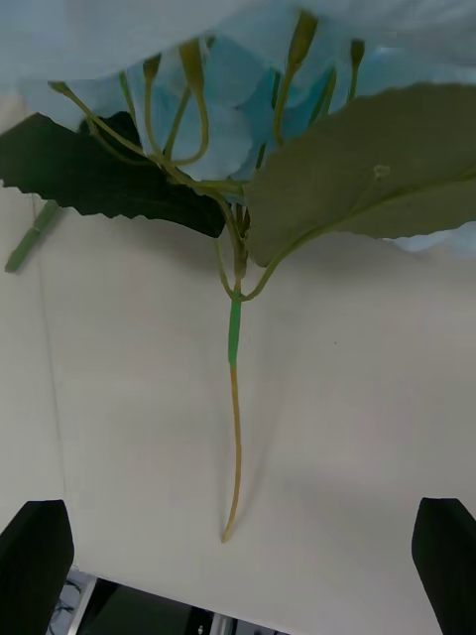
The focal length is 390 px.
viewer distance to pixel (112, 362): 21 cm
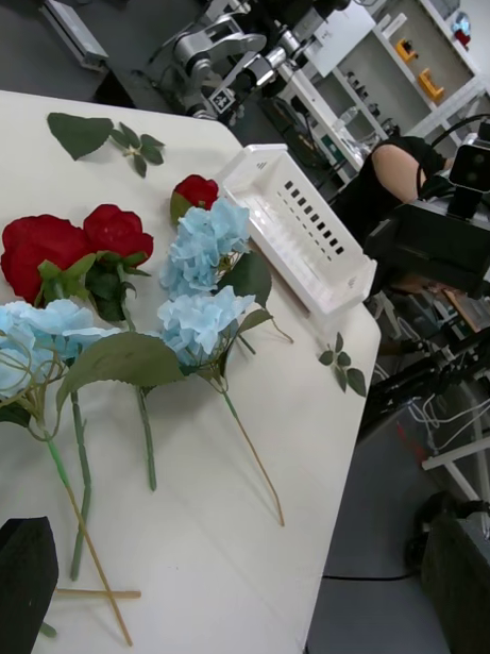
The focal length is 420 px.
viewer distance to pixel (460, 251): 41 cm
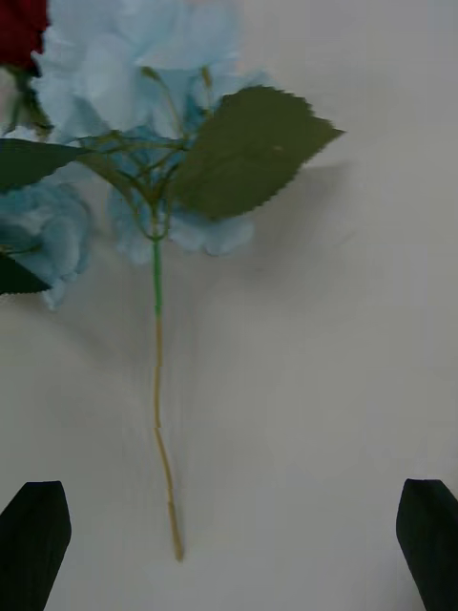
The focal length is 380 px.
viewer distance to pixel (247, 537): 22 cm
